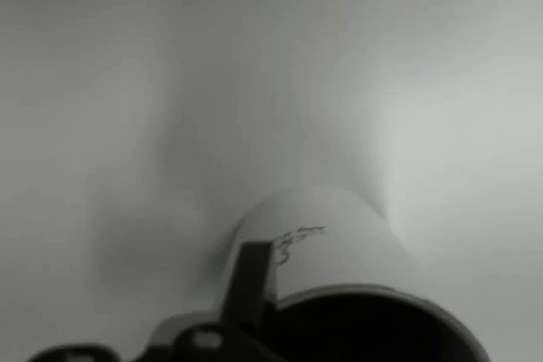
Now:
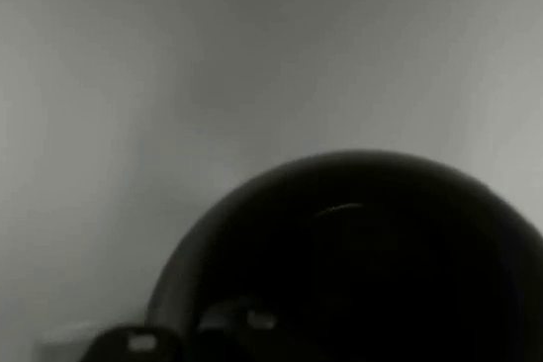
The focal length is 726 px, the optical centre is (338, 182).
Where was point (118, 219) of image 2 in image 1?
[101, 262]
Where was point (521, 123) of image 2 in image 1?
[426, 110]
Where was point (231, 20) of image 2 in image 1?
[154, 74]
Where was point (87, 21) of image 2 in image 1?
[23, 102]
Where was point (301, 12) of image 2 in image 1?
[215, 54]
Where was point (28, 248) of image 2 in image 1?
[32, 302]
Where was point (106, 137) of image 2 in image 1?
[71, 199]
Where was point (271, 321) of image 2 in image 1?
on the gripper
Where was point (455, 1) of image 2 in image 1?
[350, 16]
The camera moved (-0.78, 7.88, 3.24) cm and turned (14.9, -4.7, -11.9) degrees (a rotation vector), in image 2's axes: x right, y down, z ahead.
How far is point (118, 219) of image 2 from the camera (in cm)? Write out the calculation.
Same point in image 1: (101, 262)
Lens distortion: small
Without the rotation = (101, 262) rotated by (-14.9, 4.7, 11.9) degrees = (122, 410)
Parallax in y = 410 - 219 = 191 px
Pixels from centre = 410 - 182 = 228 px
Depth = (focal length * move down - pixels from centre * move ahead) / parallax = (726 * 7.88 - 228 * 3.24) / 191 = (5720.88 - 738.72) / 191 = 4982.16 / 191 = 26.1 cm
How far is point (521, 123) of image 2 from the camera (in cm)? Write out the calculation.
Same point in image 1: (426, 110)
Lens distortion: small
Without the rotation = (426, 110) rotated by (-14.9, 4.7, 11.9) degrees = (482, 326)
Parallax in y = 326 - 123 = 203 px
Pixels from centre = 326 - 182 = 144 px
Depth = (focal length * move down - pixels from centre * move ahead) / parallax = (726 * 7.88 - 144 * 3.24) / 203 = (5720.88 - 466.56) / 203 = 5254.32 / 203 = 25.9 cm
